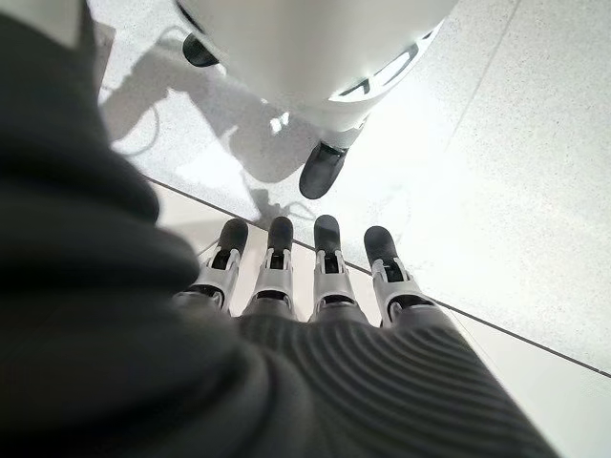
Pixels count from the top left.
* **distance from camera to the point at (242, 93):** 0.569 metres
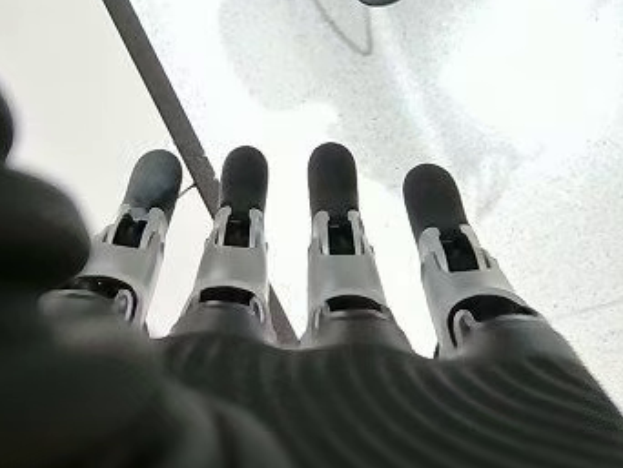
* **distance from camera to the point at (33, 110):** 0.386 metres
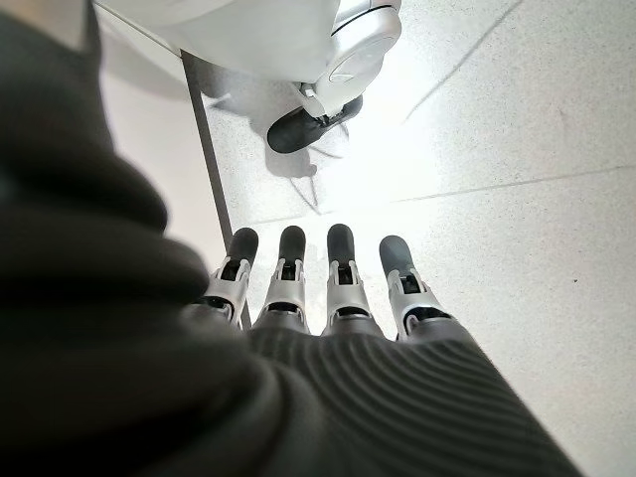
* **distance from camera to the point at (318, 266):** 0.606 metres
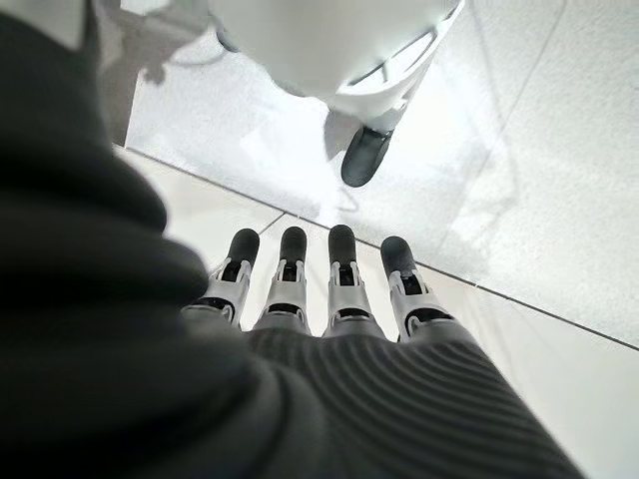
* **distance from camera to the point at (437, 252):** 0.587 metres
